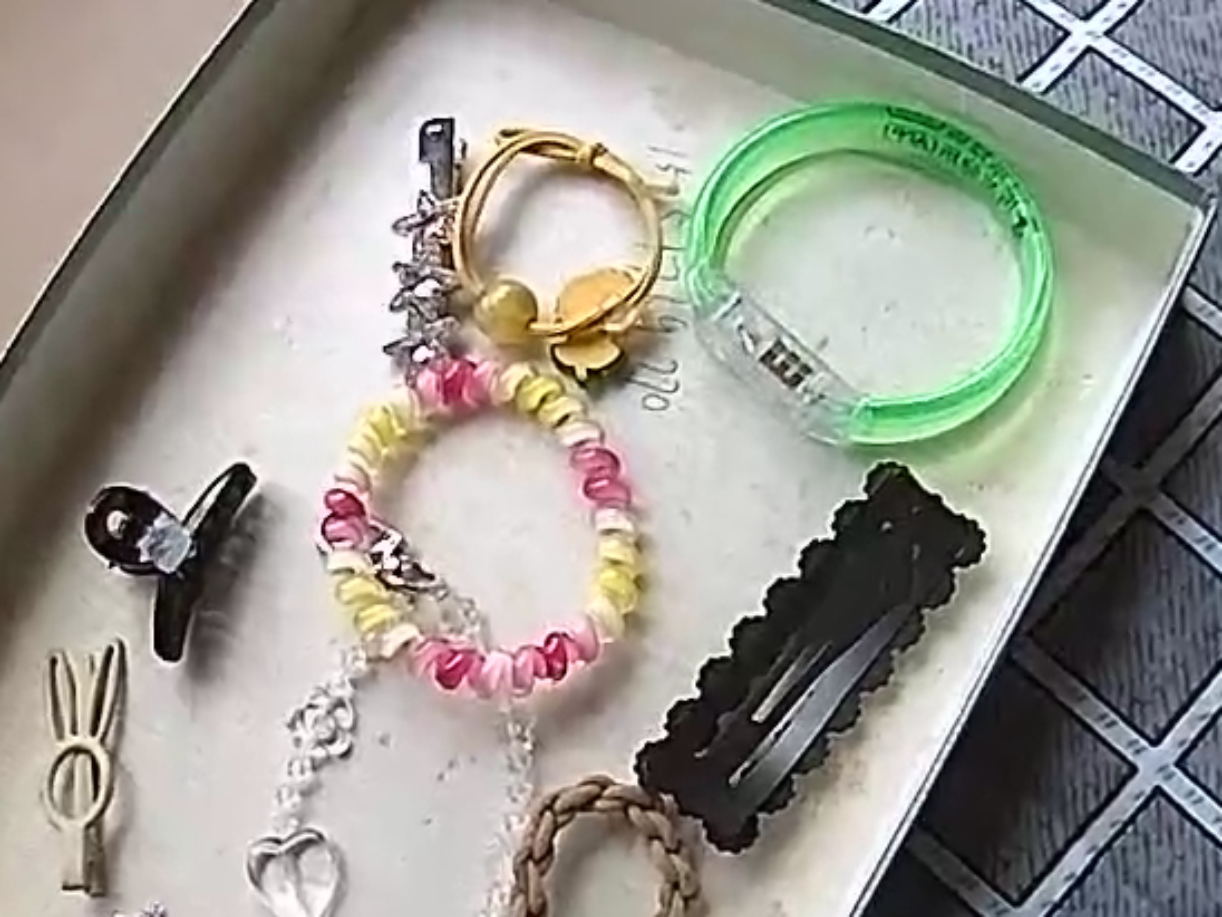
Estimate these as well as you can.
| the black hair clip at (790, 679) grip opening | 1 in |
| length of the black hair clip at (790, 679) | 3 in |
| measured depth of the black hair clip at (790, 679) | 11 in |
